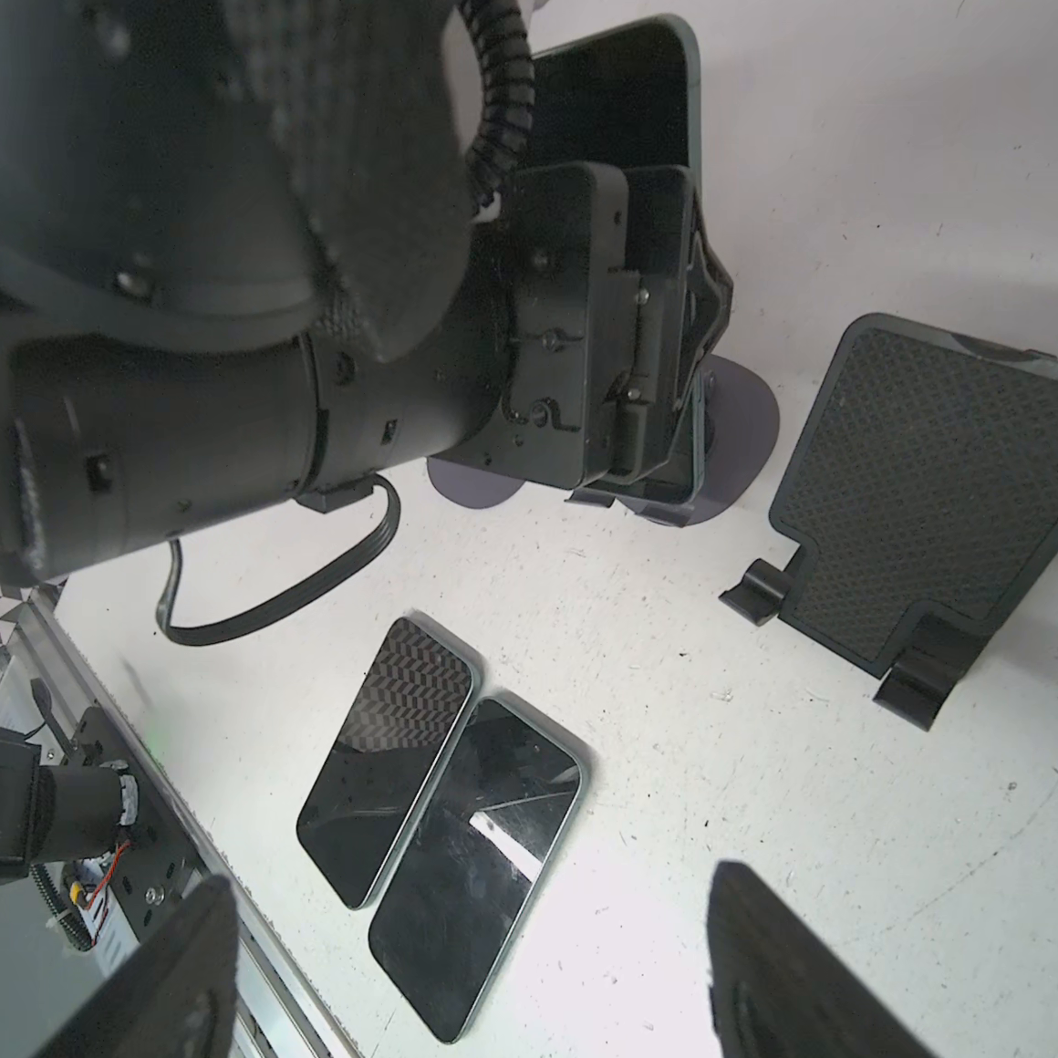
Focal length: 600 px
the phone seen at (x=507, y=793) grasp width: 7 centimeters
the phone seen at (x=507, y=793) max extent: 14 centimeters
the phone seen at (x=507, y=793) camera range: 30 centimeters
